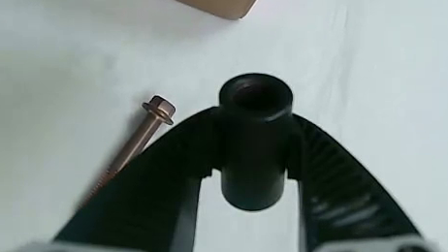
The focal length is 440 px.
width check, the black cylindrical sleeve @ 255,120 vs 1.5 inches: is it wider No.
How long is it, the black cylindrical sleeve @ 255,120 (inches)? 1.6 inches.
